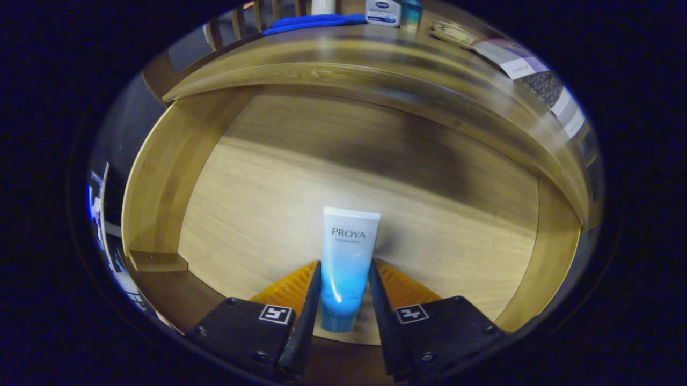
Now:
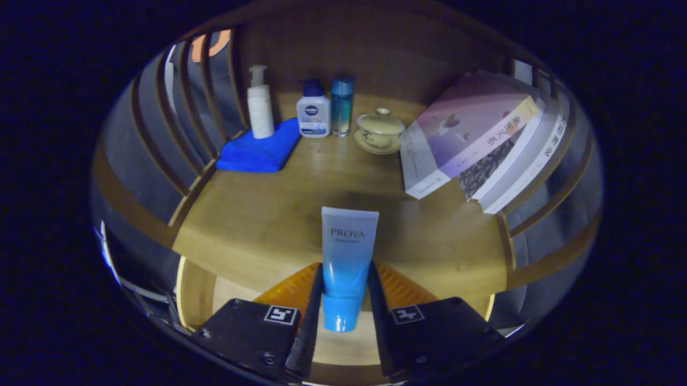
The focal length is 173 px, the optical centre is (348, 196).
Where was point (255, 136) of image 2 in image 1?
[314, 13]
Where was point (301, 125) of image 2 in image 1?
[369, 13]
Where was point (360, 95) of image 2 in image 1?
out of view
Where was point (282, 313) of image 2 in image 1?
on the gripper
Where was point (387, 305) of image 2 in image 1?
on the gripper
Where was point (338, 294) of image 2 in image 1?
moved
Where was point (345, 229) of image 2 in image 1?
moved
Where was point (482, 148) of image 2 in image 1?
out of view
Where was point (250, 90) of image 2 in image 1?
out of view
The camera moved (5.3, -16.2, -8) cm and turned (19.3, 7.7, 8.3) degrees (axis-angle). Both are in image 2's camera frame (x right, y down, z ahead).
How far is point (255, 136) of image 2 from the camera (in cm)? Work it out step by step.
Same point in image 1: (314, 13)
Lens distortion: too large to triangulate
Depth ≈ 29.2 cm
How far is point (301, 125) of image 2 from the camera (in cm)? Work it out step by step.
Same point in image 1: (369, 13)
Lens distortion: too large to triangulate
Depth ≈ 29.3 cm
